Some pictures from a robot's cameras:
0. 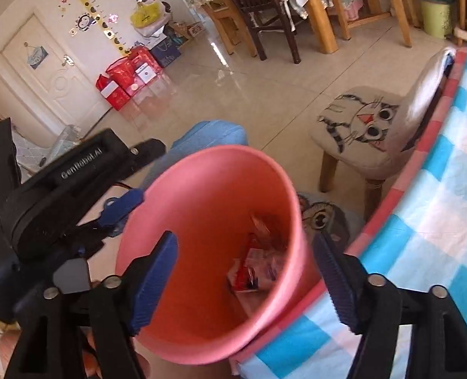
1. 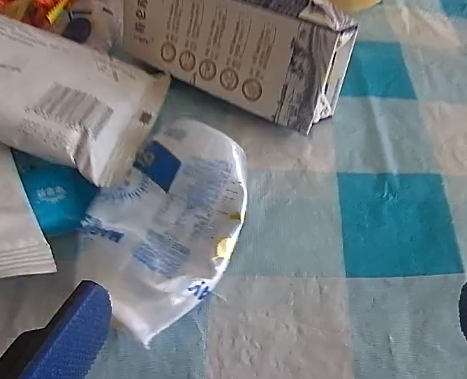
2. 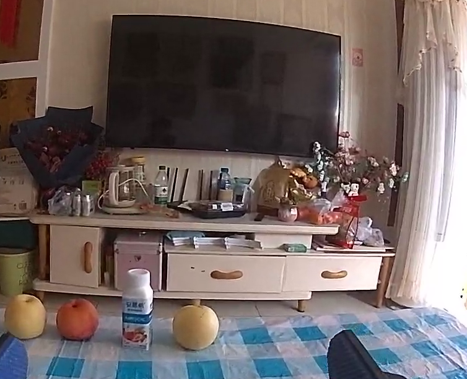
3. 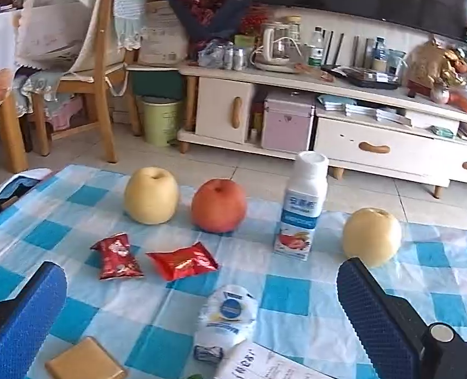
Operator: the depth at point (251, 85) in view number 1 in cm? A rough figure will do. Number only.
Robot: 21
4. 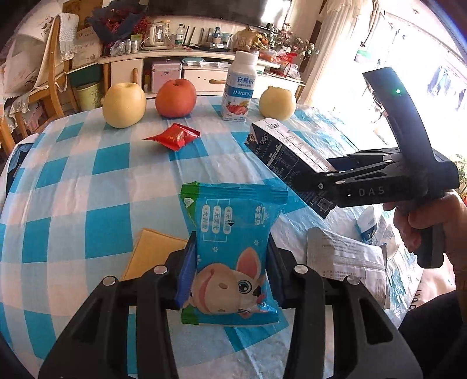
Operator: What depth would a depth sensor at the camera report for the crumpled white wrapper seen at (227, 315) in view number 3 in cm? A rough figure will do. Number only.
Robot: 33
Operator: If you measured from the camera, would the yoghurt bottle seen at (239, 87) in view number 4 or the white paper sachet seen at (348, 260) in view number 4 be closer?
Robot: white paper sachet
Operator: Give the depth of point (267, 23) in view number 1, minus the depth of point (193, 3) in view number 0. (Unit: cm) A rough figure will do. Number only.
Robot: -111
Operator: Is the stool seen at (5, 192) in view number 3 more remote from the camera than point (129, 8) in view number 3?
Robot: no
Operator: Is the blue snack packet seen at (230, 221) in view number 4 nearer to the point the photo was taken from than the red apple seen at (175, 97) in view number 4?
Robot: yes
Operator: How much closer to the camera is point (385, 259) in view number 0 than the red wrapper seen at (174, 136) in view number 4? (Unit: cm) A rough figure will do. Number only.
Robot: 6
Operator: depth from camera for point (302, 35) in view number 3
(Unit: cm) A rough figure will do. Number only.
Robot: 152
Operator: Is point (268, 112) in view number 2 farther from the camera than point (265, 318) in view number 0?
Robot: yes
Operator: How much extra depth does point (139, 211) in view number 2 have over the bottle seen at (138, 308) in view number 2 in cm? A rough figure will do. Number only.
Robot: 116
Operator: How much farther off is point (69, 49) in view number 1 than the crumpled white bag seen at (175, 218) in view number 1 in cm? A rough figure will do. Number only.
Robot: 5
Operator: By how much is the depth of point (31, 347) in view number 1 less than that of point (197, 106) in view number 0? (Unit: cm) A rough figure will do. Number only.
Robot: 140
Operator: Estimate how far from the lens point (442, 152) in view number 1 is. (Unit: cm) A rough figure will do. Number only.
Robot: 21
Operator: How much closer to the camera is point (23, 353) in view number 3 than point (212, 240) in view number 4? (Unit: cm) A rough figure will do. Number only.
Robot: 3
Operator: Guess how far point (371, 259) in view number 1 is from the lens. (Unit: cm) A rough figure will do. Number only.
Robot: 18
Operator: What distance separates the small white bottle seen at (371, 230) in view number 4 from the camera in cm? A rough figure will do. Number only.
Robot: 19
